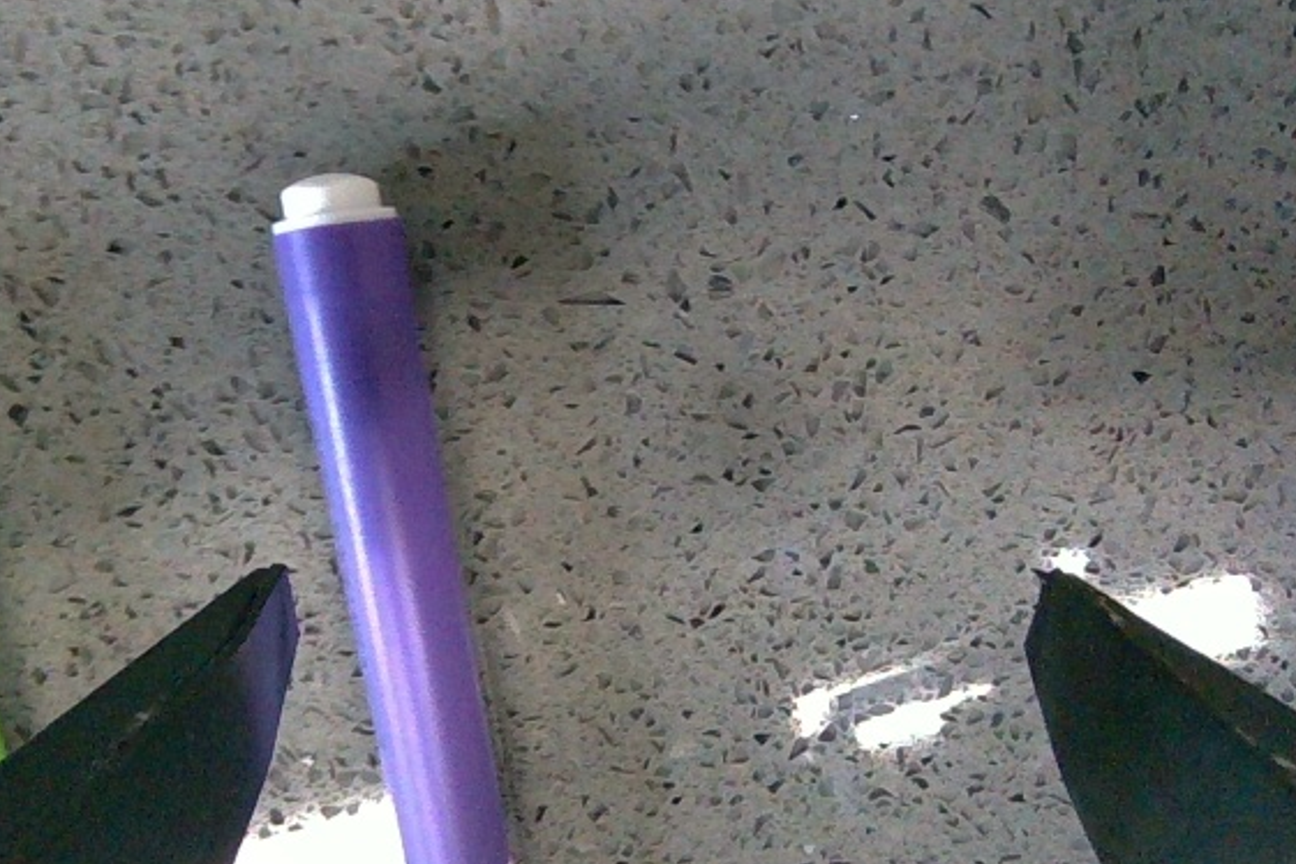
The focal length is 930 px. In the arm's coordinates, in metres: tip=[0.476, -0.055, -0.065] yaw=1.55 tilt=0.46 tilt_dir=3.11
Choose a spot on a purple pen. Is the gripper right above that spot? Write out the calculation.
Purple pen: at (336, 243)
Going straight down, the gripper lands at: (630, 554)
Gap right in the picture ≈ -0.038 m
Gap up in the picture ≈ 0.039 m
Picture right, in the arm's axes = (cos(yaw), sin(yaw)) = (cos(1.55), sin(1.55)) = (0.021, 1.000)
Picture up, in the arm's axes = (-sin(yaw), cos(yaw)) = (-1.000, 0.021)
Move = gap right × picture right + gap up × picture up = -0.038 × (0.021, 1.000) + 0.039 × (-1.000, 0.021) = (-0.040, -0.037) m
New position = tip + move = (0.476, -0.055) + (-0.040, -0.037) = (0.436, -0.092) m
Length of the move = √((-0.040)² + (-0.037)²) = 0.054 m
Lined up (within 0.02 m)? 0.054 ≥ 0.02, so no
